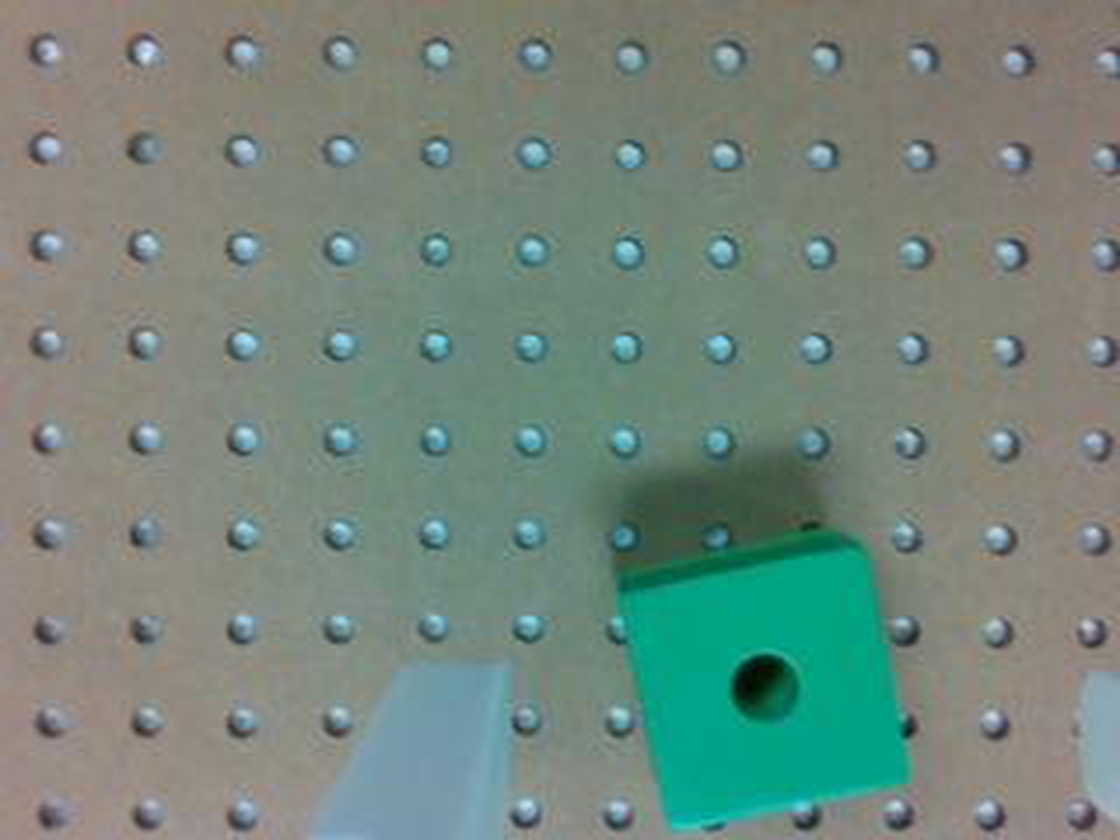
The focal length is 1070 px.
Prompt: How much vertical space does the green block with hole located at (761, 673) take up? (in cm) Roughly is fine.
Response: approx. 3 centimetres

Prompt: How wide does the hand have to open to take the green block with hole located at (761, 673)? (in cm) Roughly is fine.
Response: approx. 6 centimetres

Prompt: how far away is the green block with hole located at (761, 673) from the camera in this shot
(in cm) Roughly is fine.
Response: approx. 28 centimetres

